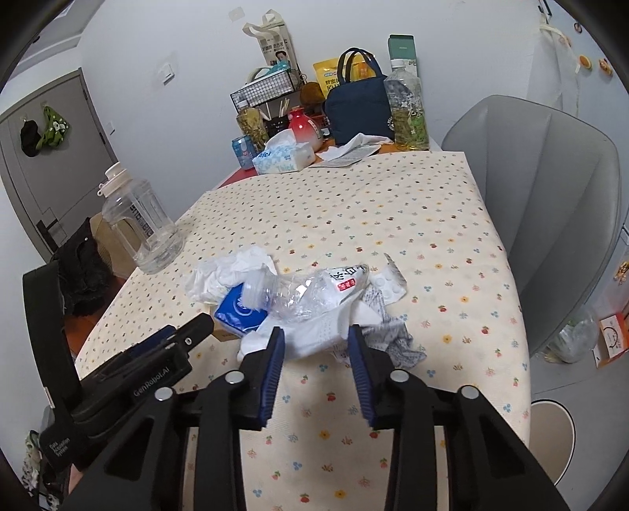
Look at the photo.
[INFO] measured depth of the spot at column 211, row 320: 18.7 cm
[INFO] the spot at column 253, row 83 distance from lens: 68.3 cm
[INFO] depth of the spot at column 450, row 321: 18.7 cm
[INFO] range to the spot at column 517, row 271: 41.4 cm
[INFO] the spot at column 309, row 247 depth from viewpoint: 31.9 cm
